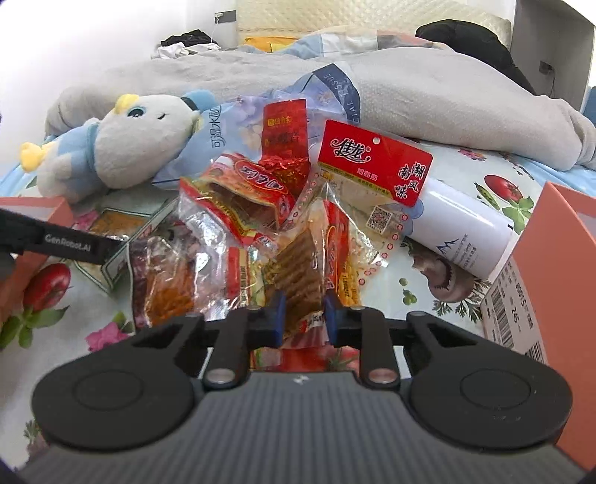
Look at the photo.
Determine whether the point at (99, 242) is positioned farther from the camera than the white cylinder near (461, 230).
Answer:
no
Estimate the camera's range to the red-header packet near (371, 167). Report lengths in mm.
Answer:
About 227 millimetres from the camera.
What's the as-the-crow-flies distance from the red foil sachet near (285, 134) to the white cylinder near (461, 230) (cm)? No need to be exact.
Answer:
The distance is about 19 centimetres.
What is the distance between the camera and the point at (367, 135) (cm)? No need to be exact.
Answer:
Looks like 22 centimetres.
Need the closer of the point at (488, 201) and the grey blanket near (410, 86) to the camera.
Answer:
The point at (488, 201) sits closer.
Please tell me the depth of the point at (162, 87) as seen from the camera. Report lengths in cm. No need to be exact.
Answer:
It's roughly 43 centimetres from the lens.
